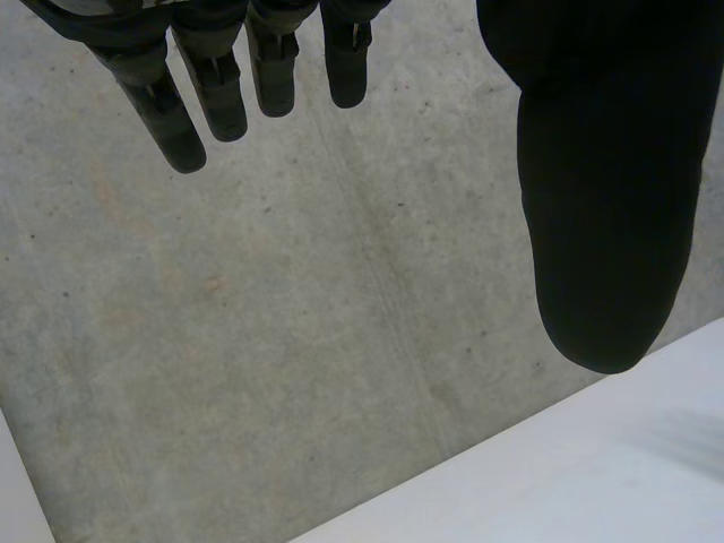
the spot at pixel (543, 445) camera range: 0.684 meters
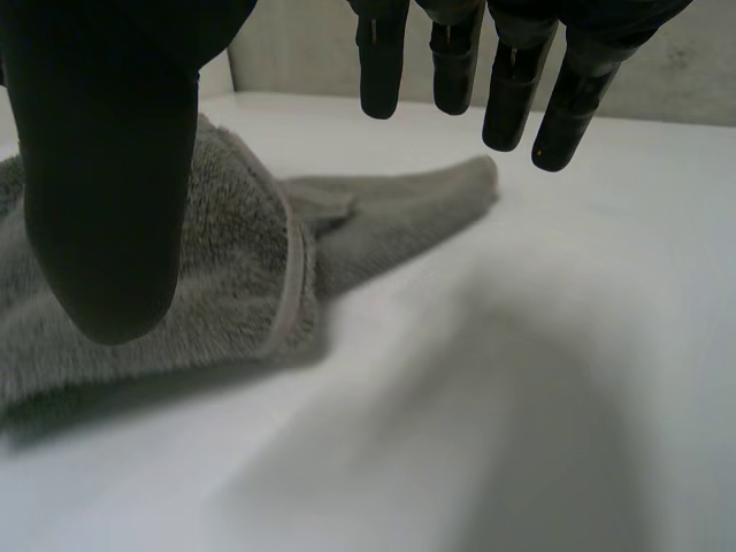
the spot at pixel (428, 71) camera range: 0.710 meters
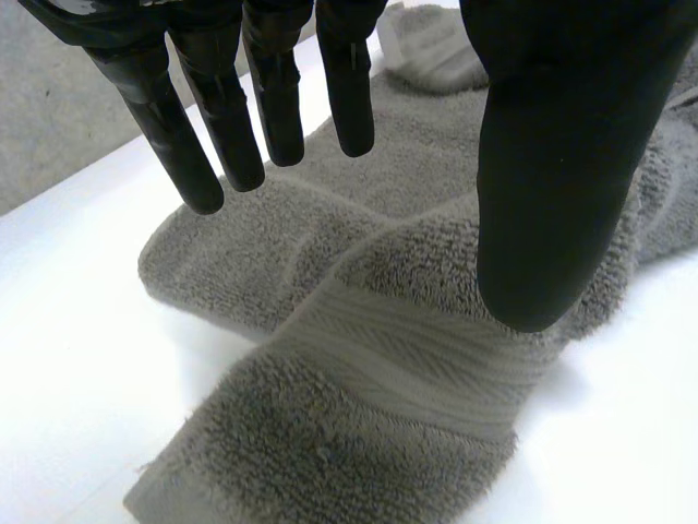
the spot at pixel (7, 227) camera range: 0.534 meters
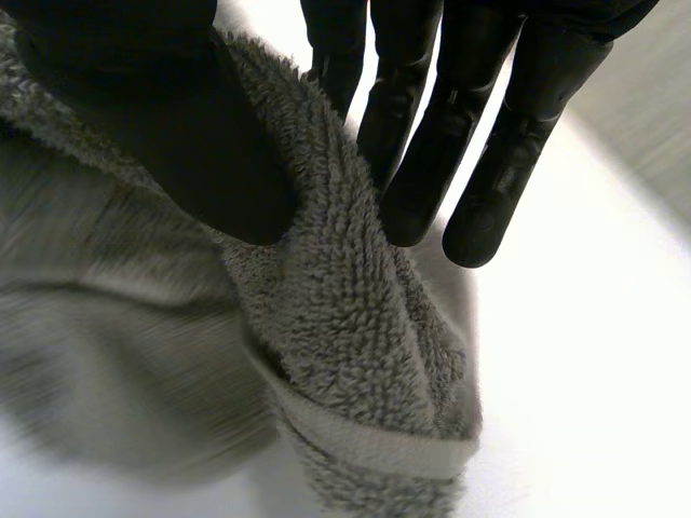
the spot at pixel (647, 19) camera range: 0.555 meters
